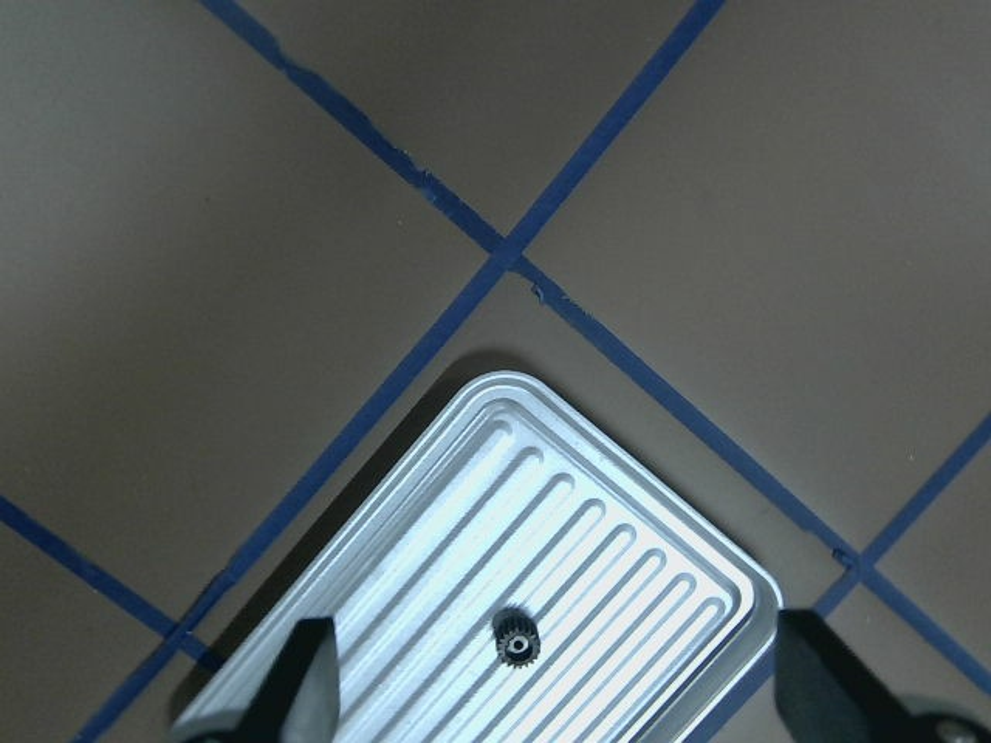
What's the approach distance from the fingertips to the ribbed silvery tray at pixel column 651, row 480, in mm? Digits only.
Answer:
176
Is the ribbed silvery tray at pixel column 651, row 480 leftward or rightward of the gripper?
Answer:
right
